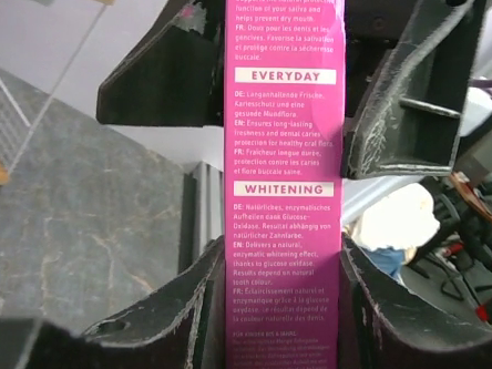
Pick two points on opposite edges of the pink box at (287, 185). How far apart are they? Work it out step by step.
Actual size ≈ 3.1 cm
Opposite edges: (225, 184), (341, 186)
Apparent size = √((341 − 225)² + (186 − 184)²) = 116 px
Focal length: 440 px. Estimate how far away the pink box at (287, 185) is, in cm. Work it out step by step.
Depth = focal length × actual size / apparent size = 440 × 3.1 / 116 = 11.8 cm
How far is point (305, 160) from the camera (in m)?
0.118
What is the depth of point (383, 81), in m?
0.127
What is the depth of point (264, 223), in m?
0.118
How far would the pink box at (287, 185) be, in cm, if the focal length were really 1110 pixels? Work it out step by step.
Depth = focal length × actual size / apparent size = 1110 × 3.1 / 116 = 29.7 cm
